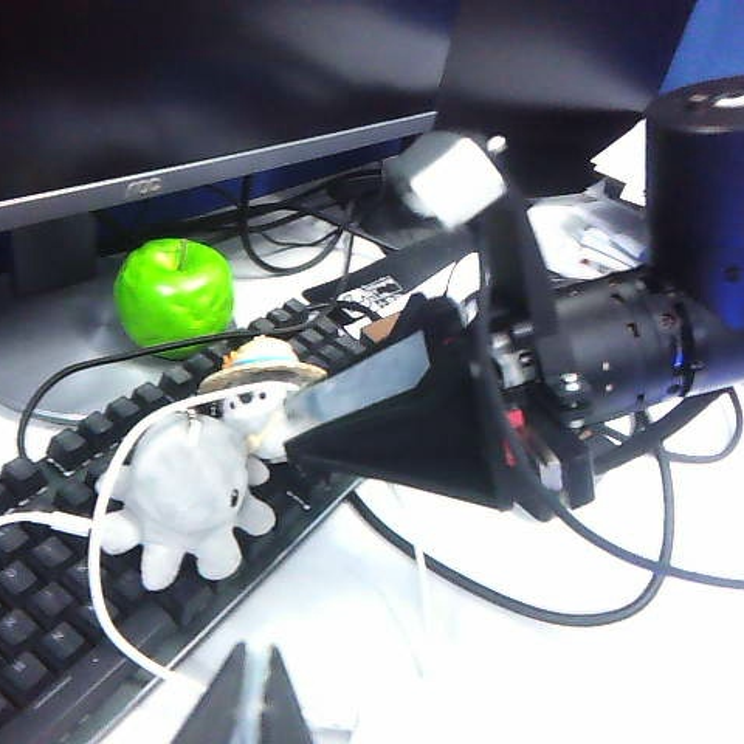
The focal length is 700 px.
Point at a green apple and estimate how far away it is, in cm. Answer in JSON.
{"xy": [175, 293], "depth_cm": 45.8}
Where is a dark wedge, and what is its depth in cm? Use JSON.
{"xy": [299, 436], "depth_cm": 28.4}
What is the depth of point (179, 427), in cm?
32.9
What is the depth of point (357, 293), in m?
0.635
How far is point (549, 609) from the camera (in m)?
0.402
